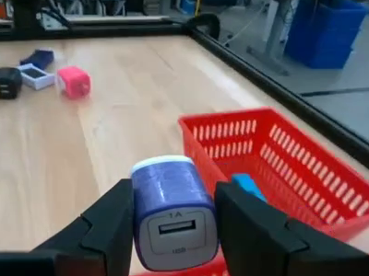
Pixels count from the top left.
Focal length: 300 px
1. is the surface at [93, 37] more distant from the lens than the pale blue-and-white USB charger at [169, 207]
Yes
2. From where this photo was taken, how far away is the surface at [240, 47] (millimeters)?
I'd estimate 3473 millimeters.
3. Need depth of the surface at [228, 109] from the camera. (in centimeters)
Its depth is about 44.7 centimeters.
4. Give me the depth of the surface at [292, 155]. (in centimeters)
Somewhere near 31.1 centimeters.
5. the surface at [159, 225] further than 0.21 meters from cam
No
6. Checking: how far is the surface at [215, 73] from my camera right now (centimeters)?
The depth is 55.3 centimeters.
